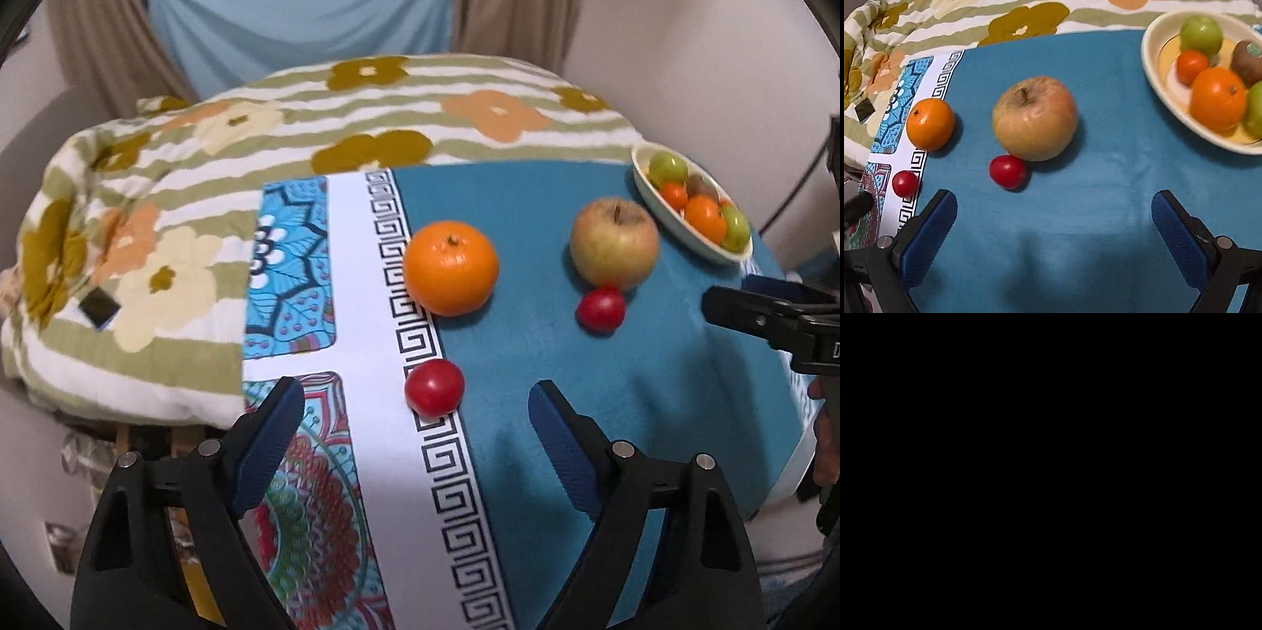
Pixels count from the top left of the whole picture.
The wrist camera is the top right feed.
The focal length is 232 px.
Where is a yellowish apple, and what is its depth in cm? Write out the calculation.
Location: (1035, 119)
Opposite edges: (1000, 144), (1072, 96)
Size in pixels = √((1072 − 1000)² + (144 − 96)²) = 87 px
Actual size ≈ 6.9 cm
Distance from the camera = focal length × actual size / size in pixels = 232 × 6.9 / 87 = 18.4 cm
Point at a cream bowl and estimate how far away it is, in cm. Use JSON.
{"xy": [1237, 147], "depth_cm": 14.4}
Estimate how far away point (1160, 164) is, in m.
0.189
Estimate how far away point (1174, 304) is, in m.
0.127
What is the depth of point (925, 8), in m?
0.836
